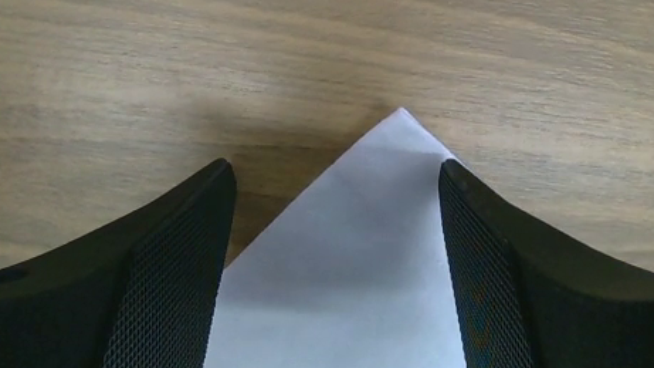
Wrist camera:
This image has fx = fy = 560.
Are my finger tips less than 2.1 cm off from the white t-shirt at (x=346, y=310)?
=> no
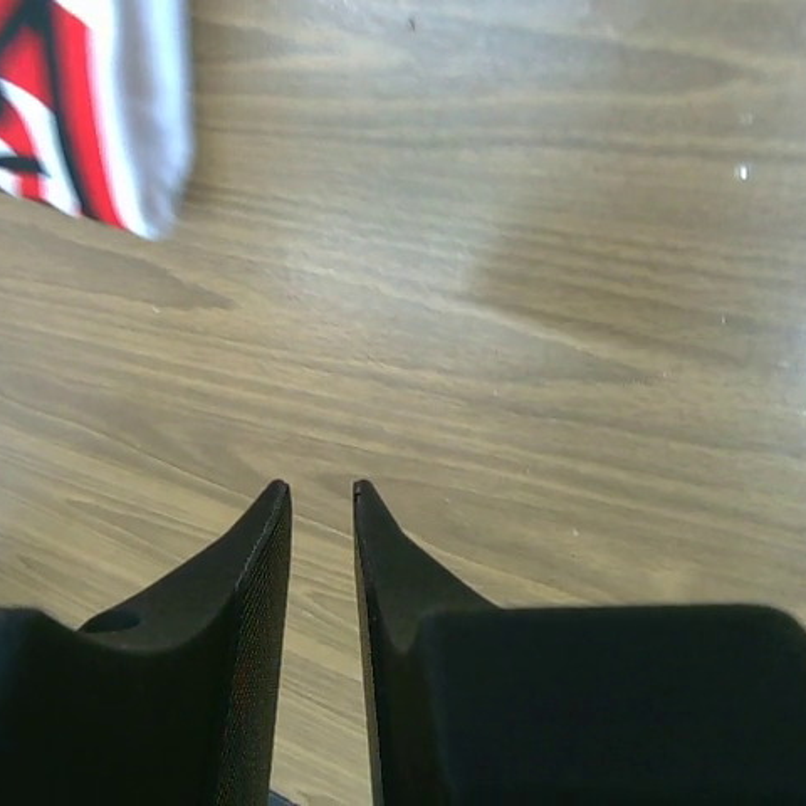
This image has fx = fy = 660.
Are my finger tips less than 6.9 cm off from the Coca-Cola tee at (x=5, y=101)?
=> no
